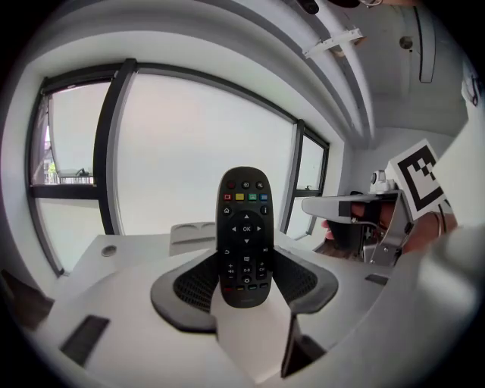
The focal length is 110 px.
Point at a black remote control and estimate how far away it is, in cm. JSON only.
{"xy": [245, 201], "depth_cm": 8.9}
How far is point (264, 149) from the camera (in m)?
1.035
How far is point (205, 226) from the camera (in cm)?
40.2
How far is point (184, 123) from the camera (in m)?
0.658
